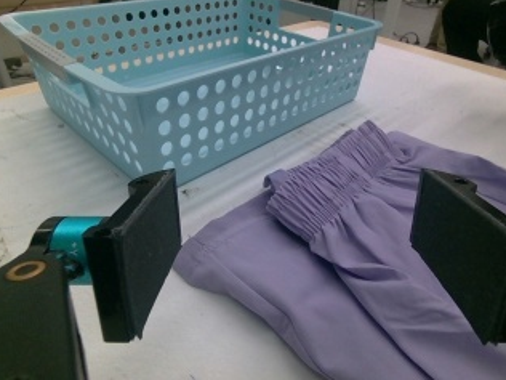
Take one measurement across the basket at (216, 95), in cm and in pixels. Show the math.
True span ~ 31.5 cm
Edges: (48, 103), (363, 70)
Span in pixels = sqrt((363 - 48)**2 + (103 - 70)**2) = 317 px
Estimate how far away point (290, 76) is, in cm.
28.6
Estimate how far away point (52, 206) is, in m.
0.23
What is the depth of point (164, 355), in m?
0.16
